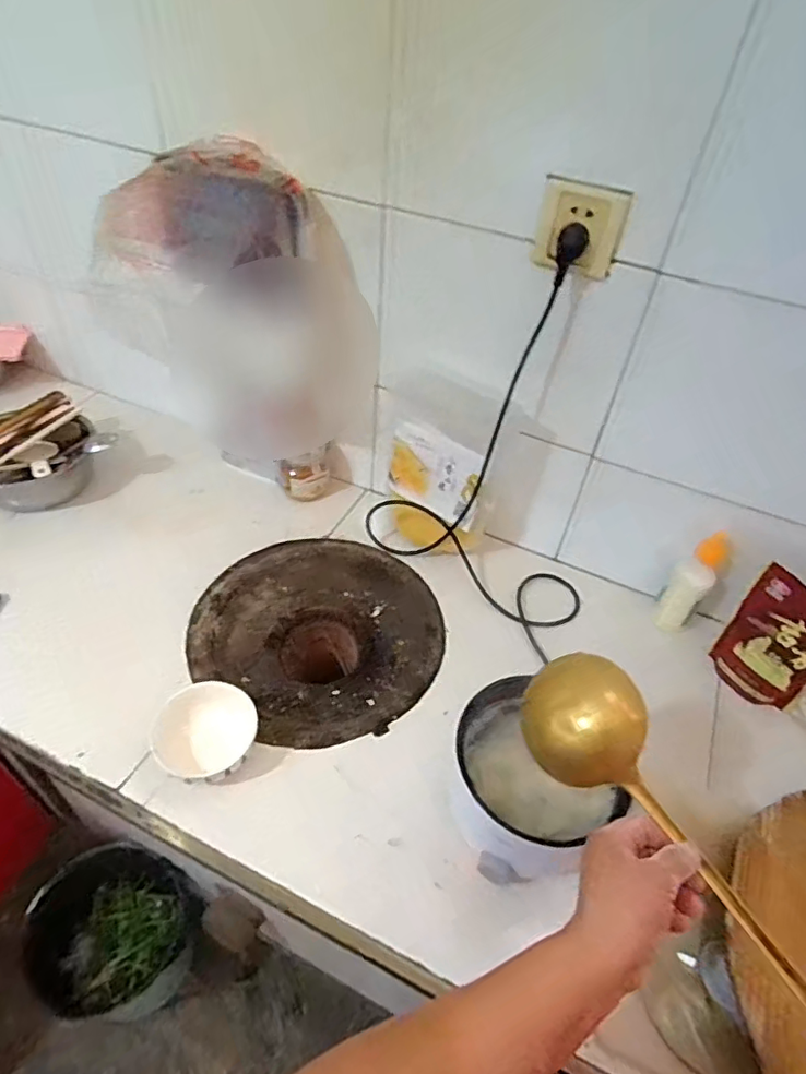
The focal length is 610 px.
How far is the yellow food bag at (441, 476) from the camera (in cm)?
91.4
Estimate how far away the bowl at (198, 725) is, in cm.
70.4
